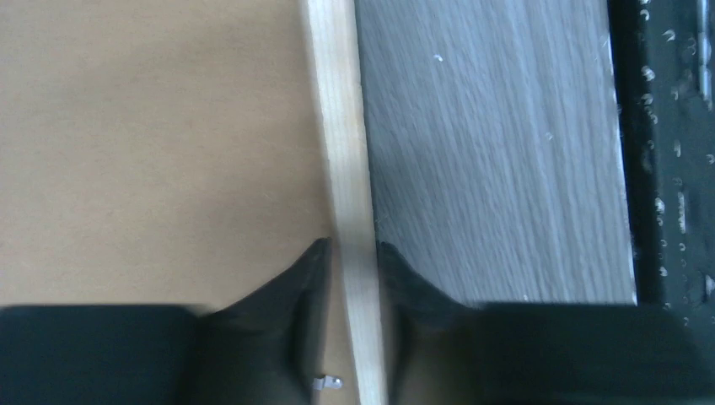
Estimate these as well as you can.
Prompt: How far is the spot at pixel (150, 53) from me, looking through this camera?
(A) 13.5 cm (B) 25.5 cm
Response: A

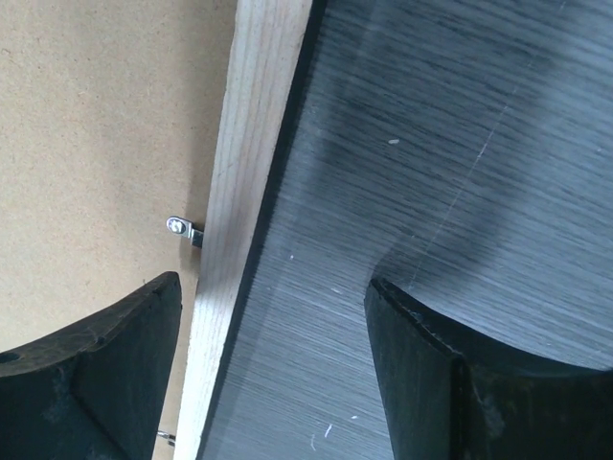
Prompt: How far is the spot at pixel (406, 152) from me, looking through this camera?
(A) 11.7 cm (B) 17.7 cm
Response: A

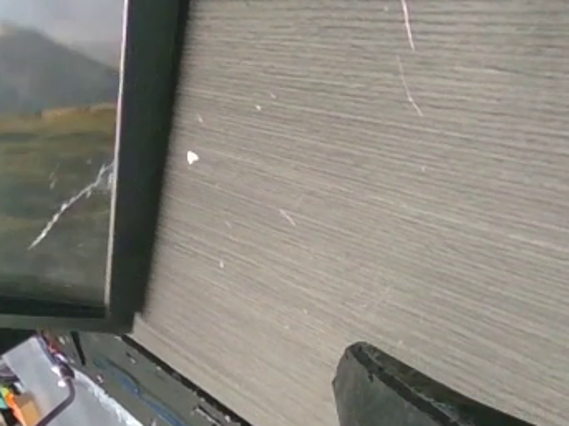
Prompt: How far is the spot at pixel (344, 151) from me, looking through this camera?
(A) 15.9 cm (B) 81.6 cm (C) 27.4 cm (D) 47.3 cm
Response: C

